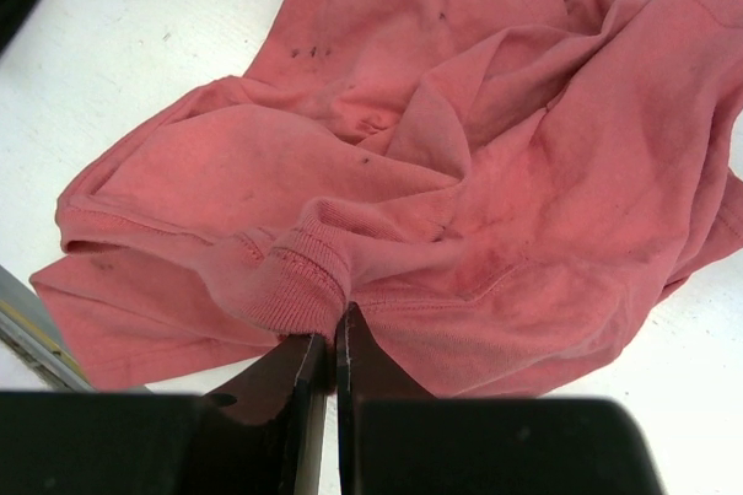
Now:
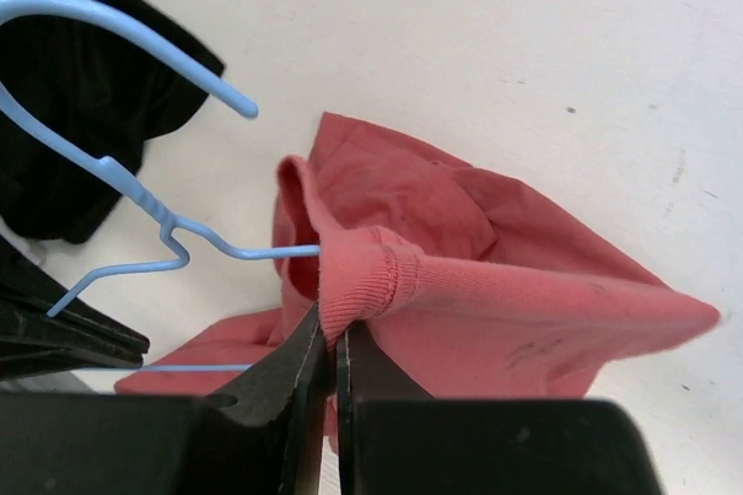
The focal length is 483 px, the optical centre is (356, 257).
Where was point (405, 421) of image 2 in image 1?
on the gripper
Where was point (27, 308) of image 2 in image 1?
out of view
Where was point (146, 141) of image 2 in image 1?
out of view
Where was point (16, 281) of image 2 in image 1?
out of view
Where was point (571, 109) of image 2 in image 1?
out of view
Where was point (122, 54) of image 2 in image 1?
out of view
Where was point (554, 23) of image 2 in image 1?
out of view
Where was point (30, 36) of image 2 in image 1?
out of view
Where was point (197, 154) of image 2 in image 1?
out of view
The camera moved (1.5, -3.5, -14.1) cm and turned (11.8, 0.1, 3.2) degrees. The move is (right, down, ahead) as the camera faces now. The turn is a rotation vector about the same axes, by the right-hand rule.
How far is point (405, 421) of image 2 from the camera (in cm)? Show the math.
In image 1: it moves with the camera, so can't triangulate
Depth by eye ≈ 3.4 cm
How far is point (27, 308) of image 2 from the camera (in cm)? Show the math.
In image 1: out of view, so can't triangulate
Depth by eye ≈ 22.3 cm
